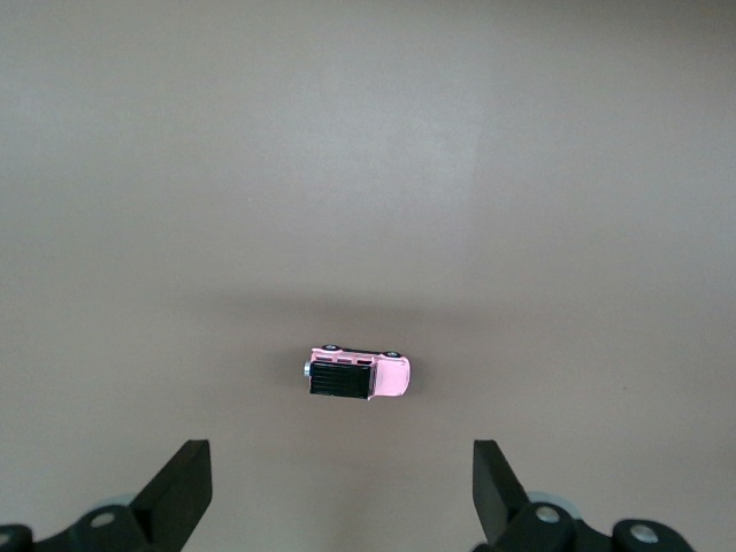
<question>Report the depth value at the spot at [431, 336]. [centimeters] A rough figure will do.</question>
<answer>58cm</answer>
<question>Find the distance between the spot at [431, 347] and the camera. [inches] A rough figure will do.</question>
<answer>23in</answer>
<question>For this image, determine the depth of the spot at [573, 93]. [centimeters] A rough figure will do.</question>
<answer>53cm</answer>
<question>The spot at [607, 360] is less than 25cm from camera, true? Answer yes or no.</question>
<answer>no</answer>
